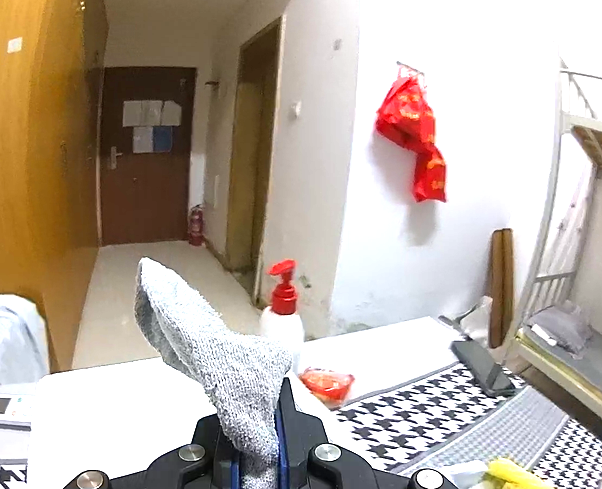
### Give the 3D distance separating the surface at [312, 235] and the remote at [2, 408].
~1.52 metres

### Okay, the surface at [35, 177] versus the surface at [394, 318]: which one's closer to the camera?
The surface at [35, 177]

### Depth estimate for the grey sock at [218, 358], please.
~0.07 metres

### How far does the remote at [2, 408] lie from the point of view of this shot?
~0.25 metres

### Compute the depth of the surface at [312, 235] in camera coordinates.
~1.69 metres

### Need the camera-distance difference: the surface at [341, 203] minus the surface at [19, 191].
~0.59 metres

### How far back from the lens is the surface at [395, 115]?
~1.30 metres

